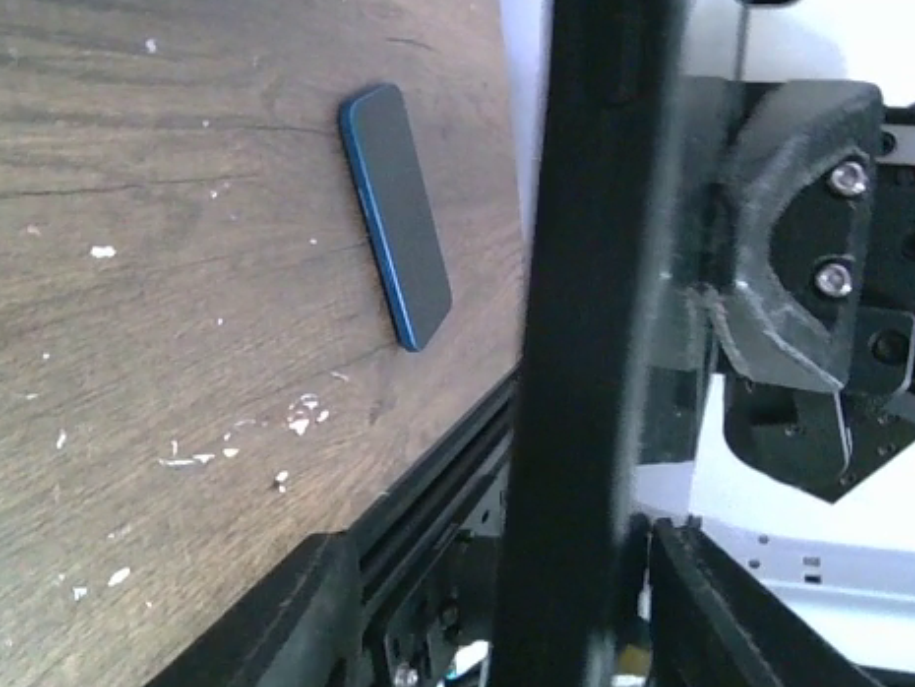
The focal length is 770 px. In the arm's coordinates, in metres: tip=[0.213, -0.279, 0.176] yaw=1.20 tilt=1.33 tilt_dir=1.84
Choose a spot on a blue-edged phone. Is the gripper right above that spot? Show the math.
Blue-edged phone: at (380, 148)
Spot straight below the gripper: left of the picture
Gap right in the picture ~ 0.264 m
Gap up in the picture ~ 0.173 m
Picture right, in the arm's axes = (cos(yaw), sin(yaw)) = (cos(1.20), sin(1.20)) = (0.362, 0.932)
Picture up, in the arm's axes = (-sin(yaw), cos(yaw)) = (-0.932, 0.362)
Move = gap right * picture right + gap up * picture up = 0.264 * (0.362, 0.932) + 0.173 * (-0.932, 0.362) = (-0.066, 0.309) m
Goal = tip + move = (0.213, -0.279) + (-0.066, 0.309) = (0.147, 0.030) m
Length of the move = sqrt((-0.066)**2 + 0.309**2) = 0.316 m
Lined up (within 0.02 m)? 0.316 >= 0.02, so no
